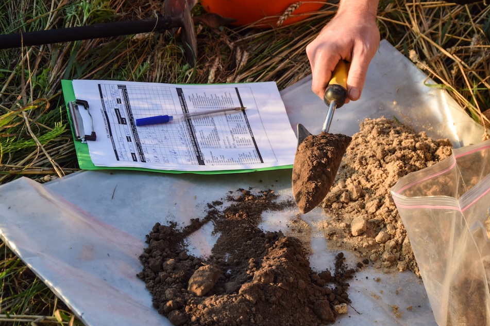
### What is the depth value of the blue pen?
Depth: 1195 millimeters.

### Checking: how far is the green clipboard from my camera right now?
I'd estimate 1127 millimeters.

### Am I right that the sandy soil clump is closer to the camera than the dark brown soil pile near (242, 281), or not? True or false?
False.

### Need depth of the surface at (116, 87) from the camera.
Roughly 1207 millimeters from the viewpoint.

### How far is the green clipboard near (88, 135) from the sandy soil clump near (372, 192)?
Around 381 millimeters.

